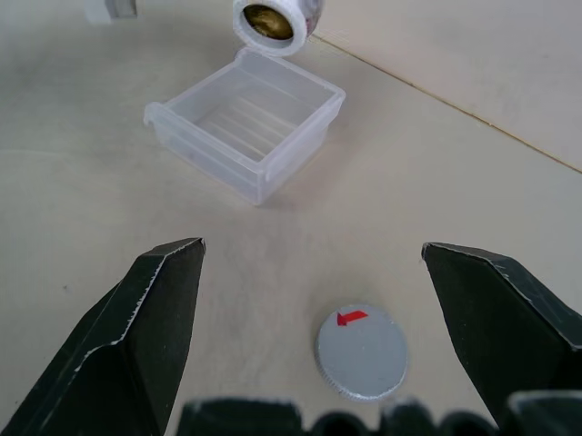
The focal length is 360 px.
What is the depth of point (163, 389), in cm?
7.0
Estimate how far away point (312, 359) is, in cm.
19.3
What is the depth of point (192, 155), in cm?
24.9
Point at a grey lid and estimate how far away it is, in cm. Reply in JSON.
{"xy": [360, 345], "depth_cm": 19.6}
